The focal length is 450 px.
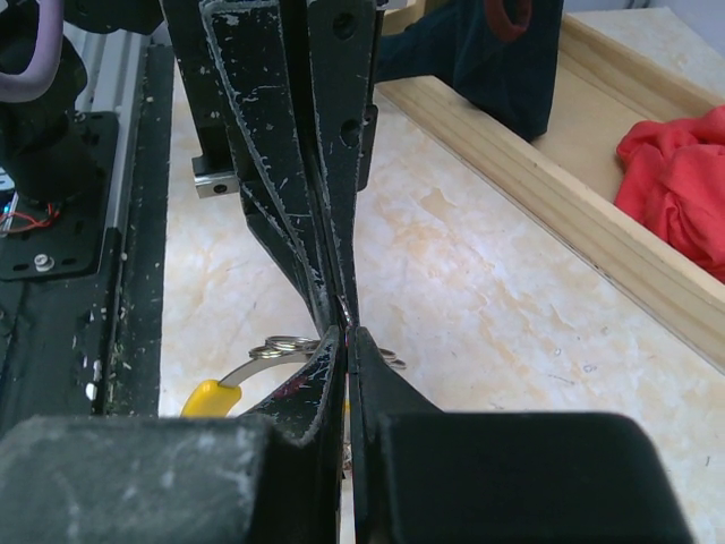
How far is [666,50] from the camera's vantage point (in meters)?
0.59

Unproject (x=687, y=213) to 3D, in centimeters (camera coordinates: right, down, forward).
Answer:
(25.0, -4.8, 33.8)

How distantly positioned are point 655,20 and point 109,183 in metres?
0.74

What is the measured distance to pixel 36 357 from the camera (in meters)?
0.31

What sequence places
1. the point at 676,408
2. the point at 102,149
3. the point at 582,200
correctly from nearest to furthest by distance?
the point at 676,408 → the point at 582,200 → the point at 102,149

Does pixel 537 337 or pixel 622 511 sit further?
pixel 537 337

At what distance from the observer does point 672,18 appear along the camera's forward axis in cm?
63.5

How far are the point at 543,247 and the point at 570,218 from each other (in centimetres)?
3.4

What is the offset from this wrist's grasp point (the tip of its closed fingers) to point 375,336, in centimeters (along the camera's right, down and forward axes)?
(1.4, 2.6, 18.9)

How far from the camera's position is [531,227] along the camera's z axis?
1.325 ft

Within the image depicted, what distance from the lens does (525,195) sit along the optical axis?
1.319 ft

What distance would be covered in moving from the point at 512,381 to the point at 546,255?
0.411 ft

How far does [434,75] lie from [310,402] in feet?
1.40

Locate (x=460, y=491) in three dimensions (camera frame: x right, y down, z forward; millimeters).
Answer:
(7, 15, 31)

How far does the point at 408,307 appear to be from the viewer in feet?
1.16

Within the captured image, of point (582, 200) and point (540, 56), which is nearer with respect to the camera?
point (582, 200)

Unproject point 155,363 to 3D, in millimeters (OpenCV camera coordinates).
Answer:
(-155, 66, 330)

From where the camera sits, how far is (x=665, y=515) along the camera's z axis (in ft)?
0.10

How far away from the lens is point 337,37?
0.431 ft

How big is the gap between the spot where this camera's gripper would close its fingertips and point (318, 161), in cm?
6.0

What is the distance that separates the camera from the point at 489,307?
35.5cm

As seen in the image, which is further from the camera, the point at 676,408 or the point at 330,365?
the point at 676,408

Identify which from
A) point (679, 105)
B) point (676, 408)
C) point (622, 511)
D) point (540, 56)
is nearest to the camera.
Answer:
point (622, 511)

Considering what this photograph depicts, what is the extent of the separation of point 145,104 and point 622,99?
54.0 centimetres

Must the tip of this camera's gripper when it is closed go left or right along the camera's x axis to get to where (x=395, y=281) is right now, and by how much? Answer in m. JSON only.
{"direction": "right", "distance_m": 0.031}

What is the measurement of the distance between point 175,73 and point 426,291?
40.1cm

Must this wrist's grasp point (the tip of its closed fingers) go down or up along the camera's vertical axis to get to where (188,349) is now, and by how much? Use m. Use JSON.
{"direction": "down", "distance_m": 0.034}
